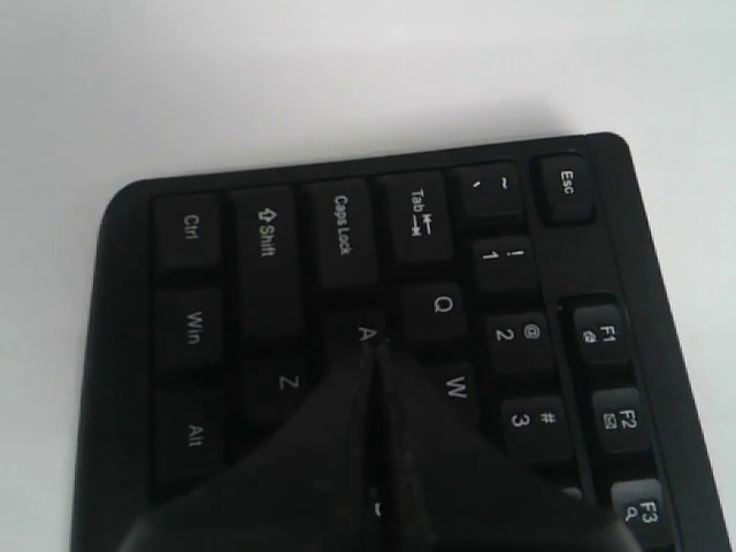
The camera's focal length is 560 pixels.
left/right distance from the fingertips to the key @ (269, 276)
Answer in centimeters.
left 2.5
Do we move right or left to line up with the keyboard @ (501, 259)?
right
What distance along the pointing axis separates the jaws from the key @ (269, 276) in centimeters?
2.5
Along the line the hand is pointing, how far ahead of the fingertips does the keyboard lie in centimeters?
2.6
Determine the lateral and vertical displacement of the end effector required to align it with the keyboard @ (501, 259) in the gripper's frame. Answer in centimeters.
right 3.1 / up 2.4
